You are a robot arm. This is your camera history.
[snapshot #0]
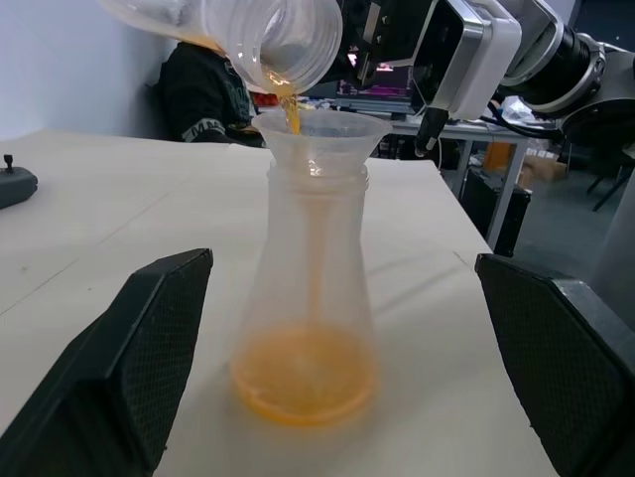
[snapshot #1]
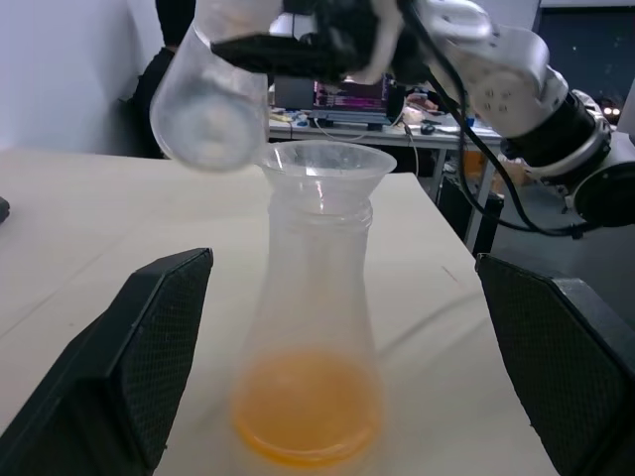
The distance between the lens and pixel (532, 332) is 8cm.
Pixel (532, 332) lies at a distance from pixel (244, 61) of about 20cm.
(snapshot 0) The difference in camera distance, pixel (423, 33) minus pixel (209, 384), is -3cm.
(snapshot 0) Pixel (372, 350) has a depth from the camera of 25cm.
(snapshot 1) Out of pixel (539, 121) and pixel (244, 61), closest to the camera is pixel (244, 61).
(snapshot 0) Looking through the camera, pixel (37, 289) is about 29cm away.
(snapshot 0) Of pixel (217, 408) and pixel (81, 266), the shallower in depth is pixel (217, 408).
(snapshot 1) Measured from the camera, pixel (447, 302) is 34cm away.
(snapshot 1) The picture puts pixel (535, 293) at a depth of 7cm.
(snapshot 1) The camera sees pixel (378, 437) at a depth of 20cm.
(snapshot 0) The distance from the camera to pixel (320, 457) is 18cm.
